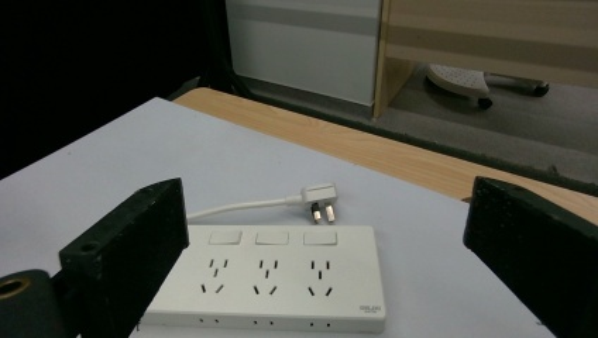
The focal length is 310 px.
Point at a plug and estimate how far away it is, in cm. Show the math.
Position in the image: (318, 195)
Endpoints: (304, 204), (332, 202)
Span in pixels = sqrt((332 - 304)**2 + (204 - 202)**2) = 28 px
True span ~ 3.0 cm
Distance from the camera = focal length * true span / span in pixels = 310 * 3.0 / 28 = 33.2 cm
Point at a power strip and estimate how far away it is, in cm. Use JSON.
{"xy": [267, 278], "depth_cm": 24.9}
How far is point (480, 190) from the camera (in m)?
0.089
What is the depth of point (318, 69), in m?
1.504
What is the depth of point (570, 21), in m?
0.977
